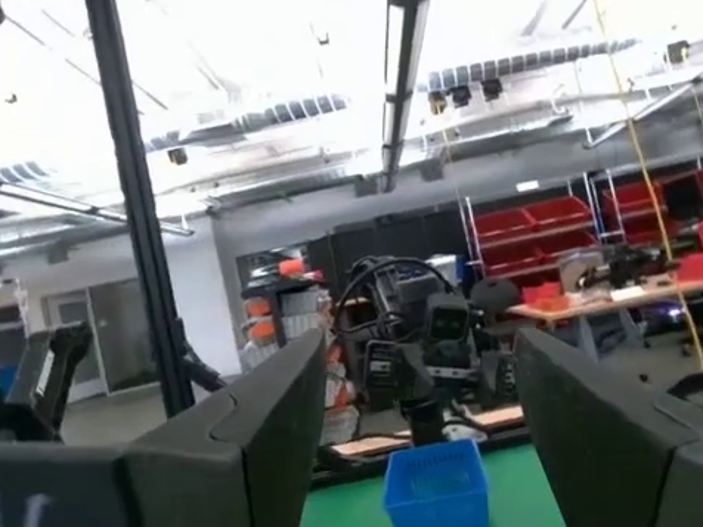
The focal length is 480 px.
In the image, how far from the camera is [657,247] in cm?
245.5

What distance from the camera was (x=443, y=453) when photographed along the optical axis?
60.2cm

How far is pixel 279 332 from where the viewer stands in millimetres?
2602

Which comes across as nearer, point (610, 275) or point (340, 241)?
point (610, 275)

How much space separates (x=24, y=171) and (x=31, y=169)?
6.4cm

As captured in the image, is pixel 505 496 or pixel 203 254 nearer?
pixel 505 496

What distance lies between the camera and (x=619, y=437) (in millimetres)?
64

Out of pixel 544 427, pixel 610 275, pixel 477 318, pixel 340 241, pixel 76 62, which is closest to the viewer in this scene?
pixel 544 427

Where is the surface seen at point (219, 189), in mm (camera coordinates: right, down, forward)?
(-1332, -747, 4900)

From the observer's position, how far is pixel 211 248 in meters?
4.90

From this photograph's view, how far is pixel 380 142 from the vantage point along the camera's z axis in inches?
185.51

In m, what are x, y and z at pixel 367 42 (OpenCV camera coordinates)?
(0.119, -1.651, 3.558)

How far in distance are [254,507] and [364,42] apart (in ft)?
12.72

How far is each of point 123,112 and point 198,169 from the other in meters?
4.21

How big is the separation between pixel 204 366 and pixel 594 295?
2151mm

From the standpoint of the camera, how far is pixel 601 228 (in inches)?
143.32

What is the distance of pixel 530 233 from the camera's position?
12.345ft

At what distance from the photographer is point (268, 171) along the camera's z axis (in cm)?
480.6

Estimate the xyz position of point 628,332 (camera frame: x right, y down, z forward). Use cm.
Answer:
(187.0, 46.8, 311.9)

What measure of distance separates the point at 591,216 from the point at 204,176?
11.508 feet

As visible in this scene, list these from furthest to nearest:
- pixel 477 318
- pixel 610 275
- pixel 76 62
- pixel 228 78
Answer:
1. pixel 228 78
2. pixel 76 62
3. pixel 610 275
4. pixel 477 318

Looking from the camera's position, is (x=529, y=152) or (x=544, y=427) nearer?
(x=544, y=427)

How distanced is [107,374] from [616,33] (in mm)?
5349
